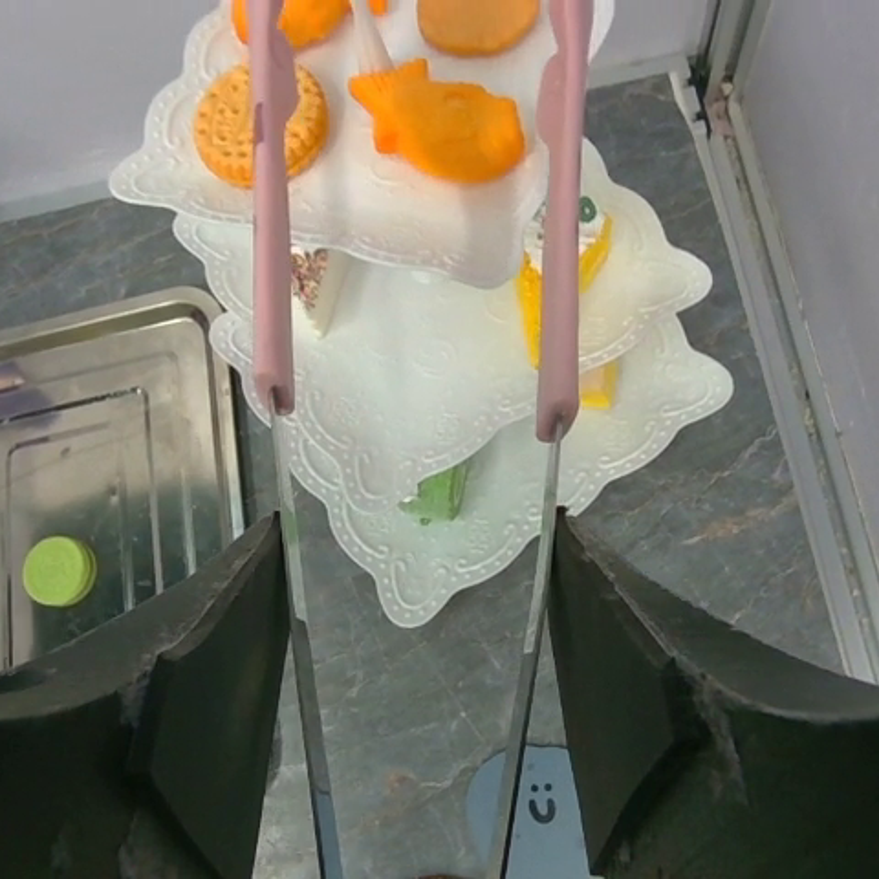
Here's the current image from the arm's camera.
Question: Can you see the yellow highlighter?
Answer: No

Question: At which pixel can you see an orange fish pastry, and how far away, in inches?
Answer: 444,119, 10.0 inches

